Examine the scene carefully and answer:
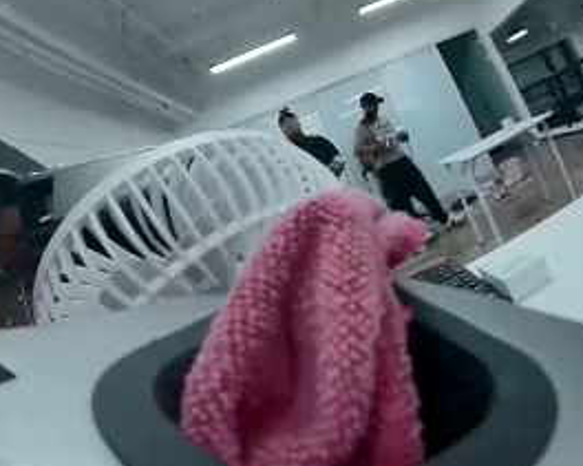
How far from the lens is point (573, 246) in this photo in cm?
39.1

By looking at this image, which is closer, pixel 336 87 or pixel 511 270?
pixel 511 270

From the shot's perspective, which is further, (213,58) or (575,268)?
(213,58)

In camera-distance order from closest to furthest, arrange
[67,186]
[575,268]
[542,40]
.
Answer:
[67,186], [575,268], [542,40]

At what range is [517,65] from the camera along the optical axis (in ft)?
12.96

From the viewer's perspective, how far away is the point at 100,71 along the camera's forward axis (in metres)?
2.60

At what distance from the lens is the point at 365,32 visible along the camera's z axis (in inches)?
168.65

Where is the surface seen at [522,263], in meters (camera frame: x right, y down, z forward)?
(0.280, 0.057, 0.374)

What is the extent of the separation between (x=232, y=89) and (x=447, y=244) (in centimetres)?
381.2

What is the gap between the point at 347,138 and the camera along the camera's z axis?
15.326 feet

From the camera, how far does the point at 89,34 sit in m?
2.88

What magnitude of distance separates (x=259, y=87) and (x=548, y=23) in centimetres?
487.0

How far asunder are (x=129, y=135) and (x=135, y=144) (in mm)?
141

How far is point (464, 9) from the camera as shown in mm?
3887

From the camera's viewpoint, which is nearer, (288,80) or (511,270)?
(511,270)

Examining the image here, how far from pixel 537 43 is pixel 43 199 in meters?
5.92

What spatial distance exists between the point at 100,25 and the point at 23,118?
151.4 cm

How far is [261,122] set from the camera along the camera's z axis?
189.08 inches

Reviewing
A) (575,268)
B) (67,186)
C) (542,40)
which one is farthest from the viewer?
(542,40)

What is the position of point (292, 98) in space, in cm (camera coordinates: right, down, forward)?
(-1.0, -196.8, 466.0)

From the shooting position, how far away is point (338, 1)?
4093 millimetres

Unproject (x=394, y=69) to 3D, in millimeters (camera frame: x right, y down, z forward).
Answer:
(1536, -2360, 4349)

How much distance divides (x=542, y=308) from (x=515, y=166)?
11.912 ft
